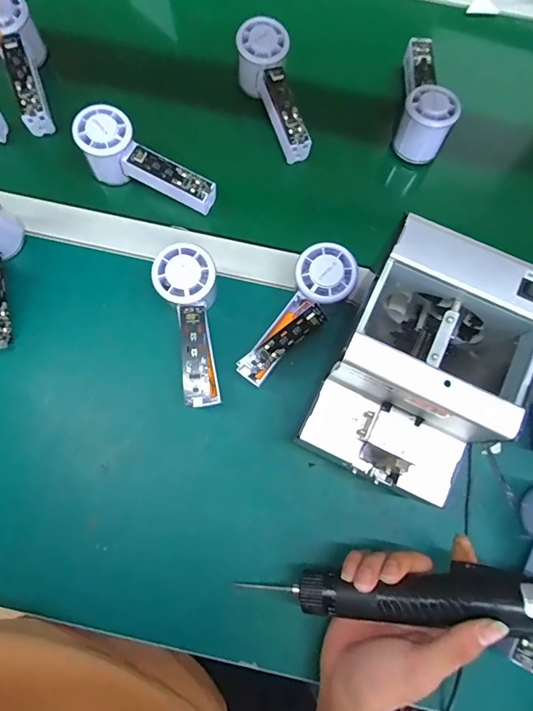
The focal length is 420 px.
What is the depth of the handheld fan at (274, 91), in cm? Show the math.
Edge pixels: (257, 16), (290, 165)
Actual size ≈ 17.4 cm
Apparent size = √((290 − 257)² + (165 − 16)²) = 153 px
Depth = focal length × actual size / apparent size = 420 × 17.4 / 153 = 47.8 cm
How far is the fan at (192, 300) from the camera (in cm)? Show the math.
Edge pixels: (183, 243), (189, 406)
Actual size ≈ 15.4 cm
Apparent size = √((189 − 183)² + (406 − 243)²) = 163 px
Depth = focal length × actual size / apparent size = 420 × 15.4 / 163 = 39.7 cm
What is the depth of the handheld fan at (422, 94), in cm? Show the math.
Edge pixels: (430, 39), (413, 165)
Actual size ≈ 14.5 cm
Apparent size = √((430 − 413)² + (165 − 39)²) = 127 px
Depth = focal length × actual size / apparent size = 420 × 14.5 / 127 = 48.0 cm
